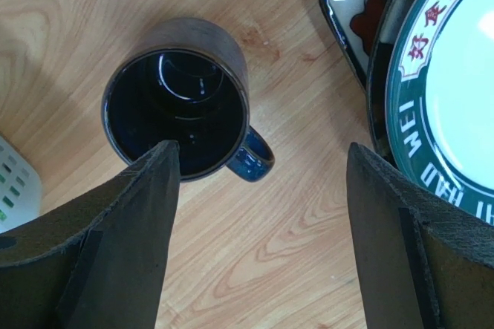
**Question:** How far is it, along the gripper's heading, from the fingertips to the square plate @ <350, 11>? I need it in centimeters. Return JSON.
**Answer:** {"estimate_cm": 12.1}

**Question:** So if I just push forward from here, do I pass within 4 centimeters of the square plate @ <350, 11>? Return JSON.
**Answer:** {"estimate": false}

